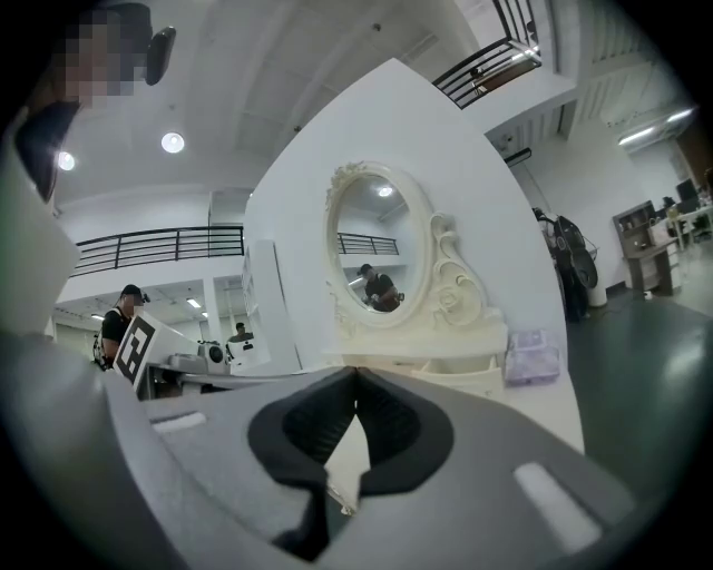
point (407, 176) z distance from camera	48 centimeters
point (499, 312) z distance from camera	34 centimeters
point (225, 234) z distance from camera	309 centimeters
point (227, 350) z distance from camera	220 centimeters
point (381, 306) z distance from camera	65 centimeters
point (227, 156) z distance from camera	302 centimeters
